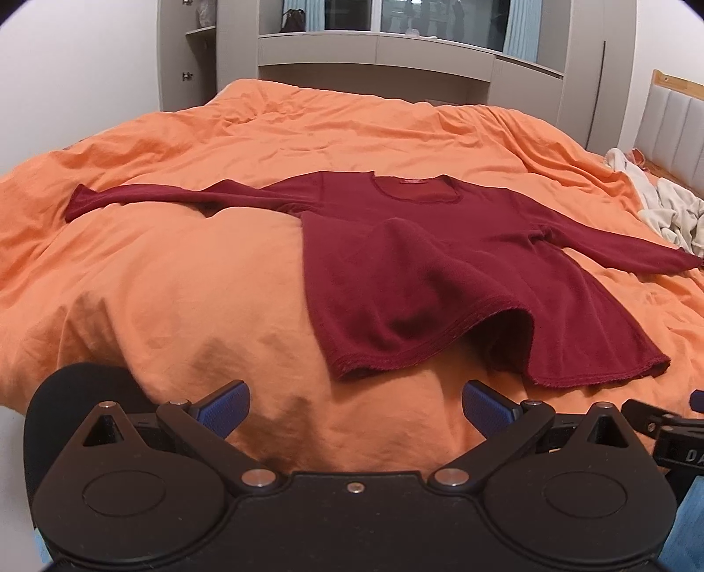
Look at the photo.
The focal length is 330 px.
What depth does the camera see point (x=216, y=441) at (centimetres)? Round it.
Around 7 cm.
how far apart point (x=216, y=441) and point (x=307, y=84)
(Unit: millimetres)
I get 2240 mm.
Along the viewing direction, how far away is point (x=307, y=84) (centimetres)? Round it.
Estimated at 176 cm.
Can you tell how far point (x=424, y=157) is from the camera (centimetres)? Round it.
Approximately 77 cm.
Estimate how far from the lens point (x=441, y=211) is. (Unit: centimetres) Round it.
Its depth is about 52 cm.
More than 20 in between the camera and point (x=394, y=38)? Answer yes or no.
Yes
